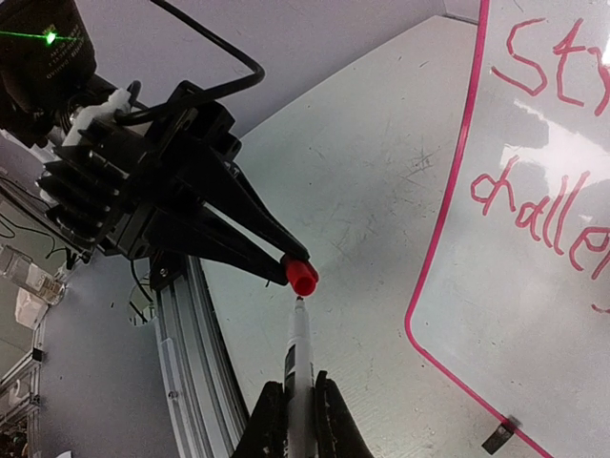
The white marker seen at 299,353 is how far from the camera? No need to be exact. About 11 cm
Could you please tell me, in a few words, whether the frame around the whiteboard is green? No, it's pink.
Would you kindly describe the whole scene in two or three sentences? A black robotic gripper reaches in from the left and holds a red cap near the tip of a white marker, which is held by another black gripper at the bottom of the view. Behind them is a pale, scuffed tabletop with a pink-edged whiteboard that has red handwriting on it. Metal framing and cables can be seen on the left.
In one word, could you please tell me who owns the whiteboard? Unknown
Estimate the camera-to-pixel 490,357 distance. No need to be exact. About 20 cm
